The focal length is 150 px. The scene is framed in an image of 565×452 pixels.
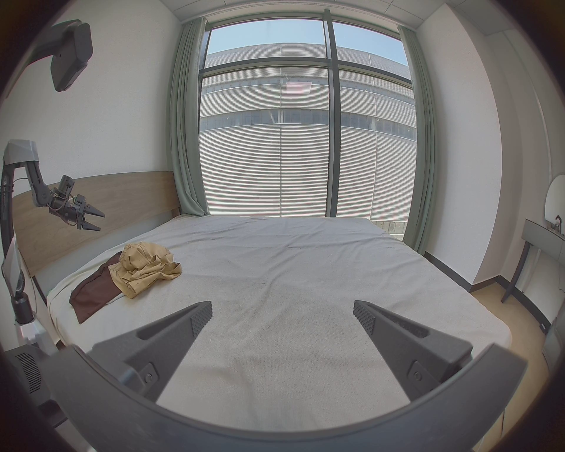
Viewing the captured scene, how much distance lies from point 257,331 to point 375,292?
0.405 meters

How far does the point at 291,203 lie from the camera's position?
1570 mm

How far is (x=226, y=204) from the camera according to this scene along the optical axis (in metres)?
1.555

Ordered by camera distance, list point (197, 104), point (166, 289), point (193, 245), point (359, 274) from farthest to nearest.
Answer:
point (197, 104), point (193, 245), point (359, 274), point (166, 289)

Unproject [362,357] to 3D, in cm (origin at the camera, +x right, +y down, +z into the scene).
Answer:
(17.9, 29.2, 24.7)

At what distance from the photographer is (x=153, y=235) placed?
0.903 meters

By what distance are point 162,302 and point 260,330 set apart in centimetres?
34.9

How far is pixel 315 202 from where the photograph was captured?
5.144ft

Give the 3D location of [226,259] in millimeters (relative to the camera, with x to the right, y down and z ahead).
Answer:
(-262, 156, 684)

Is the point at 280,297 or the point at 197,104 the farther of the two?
the point at 197,104

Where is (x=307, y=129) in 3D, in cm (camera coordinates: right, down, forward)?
(25.2, -96.4, 135.4)

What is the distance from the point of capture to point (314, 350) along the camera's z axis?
0.930 ft

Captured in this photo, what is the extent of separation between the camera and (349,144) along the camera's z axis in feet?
4.209

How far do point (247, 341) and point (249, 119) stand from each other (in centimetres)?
169.6

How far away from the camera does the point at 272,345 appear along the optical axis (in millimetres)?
300

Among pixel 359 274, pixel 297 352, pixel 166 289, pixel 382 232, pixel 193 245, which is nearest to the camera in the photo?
pixel 297 352

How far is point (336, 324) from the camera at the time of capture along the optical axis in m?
0.349

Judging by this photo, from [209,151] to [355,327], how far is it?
1755 mm

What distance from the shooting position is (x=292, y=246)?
819mm

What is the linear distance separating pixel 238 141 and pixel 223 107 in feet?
1.401

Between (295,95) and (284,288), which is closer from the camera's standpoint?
(284,288)

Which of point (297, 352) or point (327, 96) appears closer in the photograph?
point (297, 352)

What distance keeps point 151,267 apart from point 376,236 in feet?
4.160
